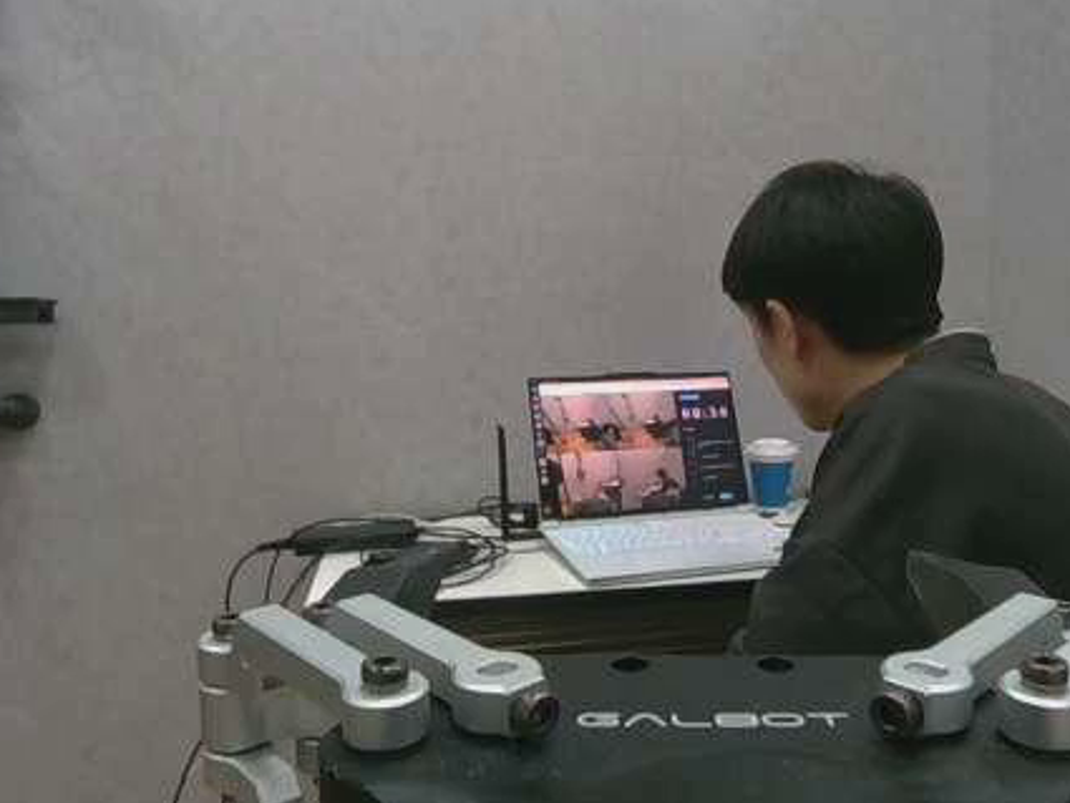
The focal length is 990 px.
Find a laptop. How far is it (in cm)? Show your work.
Location: (638, 451)
Endpoints: (540, 484), (743, 464)
Apparent size = √((743 - 540)² + (484 - 464)²) = 204 px
True size ≈ 33.6 cm
Depth = focal length × true size / apparent size = 990 × 33.6 / 204 = 163.1 cm
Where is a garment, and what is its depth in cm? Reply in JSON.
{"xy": [957, 461], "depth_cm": 76.6}
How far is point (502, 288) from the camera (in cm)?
173.6
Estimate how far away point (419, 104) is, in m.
1.699
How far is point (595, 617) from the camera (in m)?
1.280
